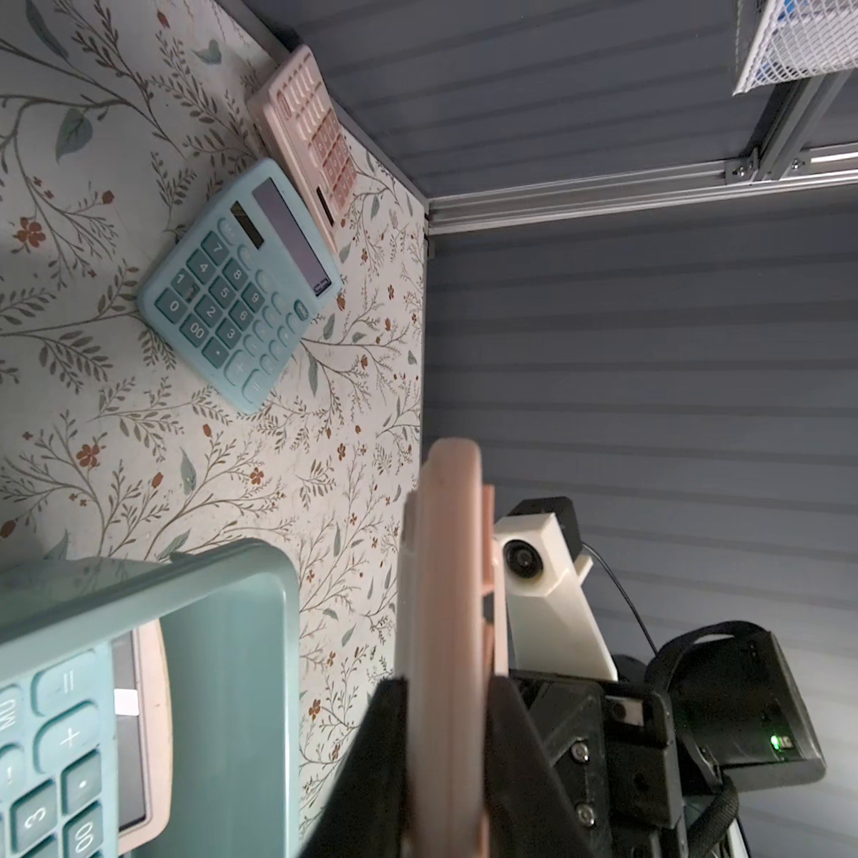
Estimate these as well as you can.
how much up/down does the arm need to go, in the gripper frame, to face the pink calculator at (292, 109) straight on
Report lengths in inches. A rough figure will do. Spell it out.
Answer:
five inches up
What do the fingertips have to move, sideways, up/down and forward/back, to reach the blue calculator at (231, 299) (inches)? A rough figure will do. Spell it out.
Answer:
six inches to the left, zero inches up, eleven inches forward
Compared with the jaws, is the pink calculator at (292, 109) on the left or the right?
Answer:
left
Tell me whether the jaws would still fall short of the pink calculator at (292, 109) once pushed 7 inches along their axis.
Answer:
yes
